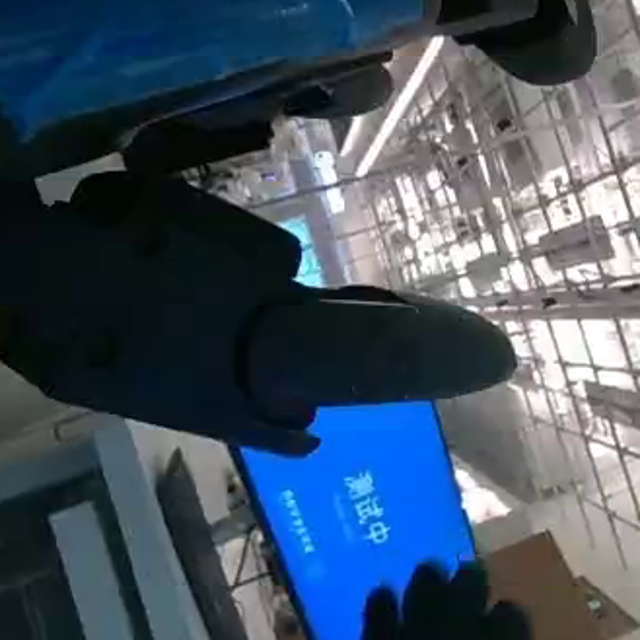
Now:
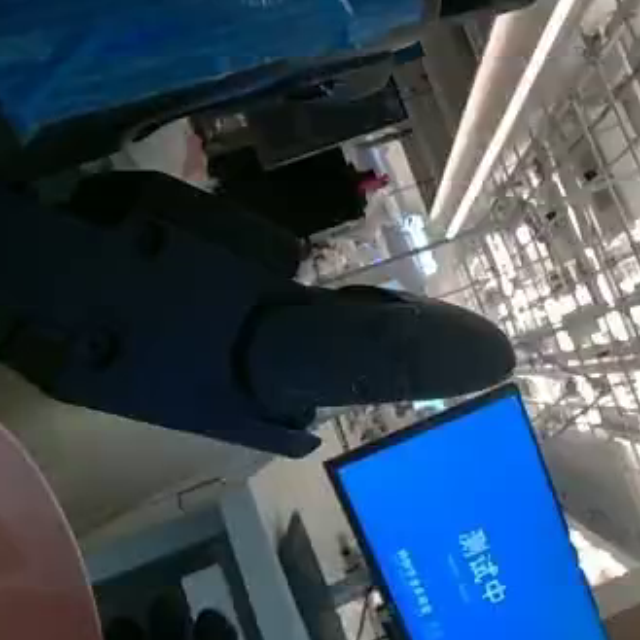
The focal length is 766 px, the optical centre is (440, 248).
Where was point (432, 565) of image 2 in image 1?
[318, 506]
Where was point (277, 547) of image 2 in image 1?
[154, 484]
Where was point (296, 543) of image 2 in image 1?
[176, 480]
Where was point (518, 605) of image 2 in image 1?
[400, 546]
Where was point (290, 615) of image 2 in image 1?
[166, 554]
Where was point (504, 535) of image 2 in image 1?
[393, 479]
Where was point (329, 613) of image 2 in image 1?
[209, 553]
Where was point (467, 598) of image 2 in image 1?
[351, 538]
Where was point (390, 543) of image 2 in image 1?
[275, 486]
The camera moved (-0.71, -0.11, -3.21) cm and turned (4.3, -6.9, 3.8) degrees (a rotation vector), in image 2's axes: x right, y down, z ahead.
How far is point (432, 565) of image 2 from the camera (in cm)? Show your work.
Same point in image 1: (318, 506)
Lens distortion: small
With the camera's turn undone = (318, 506) rotated by (-4.3, 6.9, -3.8) degrees = (429, 573)
Shift in y = 573 − 565 = 8 px, too small to triangulate
Depth by eye ≈ 121.4 cm
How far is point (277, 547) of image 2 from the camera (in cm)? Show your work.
Same point in image 1: (154, 484)
Lens distortion: small
With the camera's turn undone = (154, 484) rotated by (-4.3, 6.9, -3.8) degrees = (267, 554)
Shift in x = 267 − 277 = -10 px
Pixels from centre = 267 − 440 = -173 px
Depth = (focal length × move right − pixels from centre × move ahead) / shift = (766 × (-0.71) − (-173) × (-3.21)) / (-10) = (-543.86 − 555.33) / (-10) = -1099.19 / (-10) = 109.9 cm
